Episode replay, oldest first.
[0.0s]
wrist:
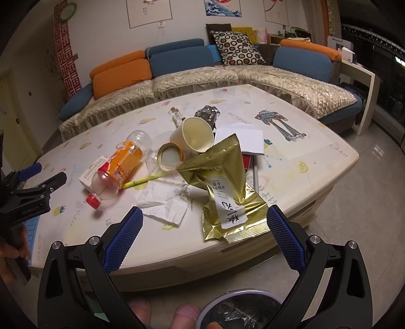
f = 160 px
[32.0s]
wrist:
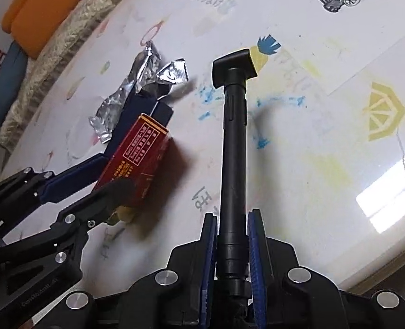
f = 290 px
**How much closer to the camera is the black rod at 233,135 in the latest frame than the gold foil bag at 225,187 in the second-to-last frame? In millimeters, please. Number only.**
87

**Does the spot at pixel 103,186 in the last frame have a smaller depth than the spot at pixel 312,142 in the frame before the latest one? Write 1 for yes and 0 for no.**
1

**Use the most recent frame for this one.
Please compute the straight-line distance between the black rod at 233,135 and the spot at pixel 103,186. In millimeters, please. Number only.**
92

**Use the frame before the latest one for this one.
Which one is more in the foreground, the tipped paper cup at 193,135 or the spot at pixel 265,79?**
tipped paper cup at 193,135

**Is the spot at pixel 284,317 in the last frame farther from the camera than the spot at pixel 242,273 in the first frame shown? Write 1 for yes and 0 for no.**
0

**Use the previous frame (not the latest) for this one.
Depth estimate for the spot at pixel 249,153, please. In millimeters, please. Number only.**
290

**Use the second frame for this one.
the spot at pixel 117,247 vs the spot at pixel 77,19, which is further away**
spot at pixel 77,19

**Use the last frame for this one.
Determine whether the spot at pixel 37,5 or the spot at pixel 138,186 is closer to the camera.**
spot at pixel 138,186

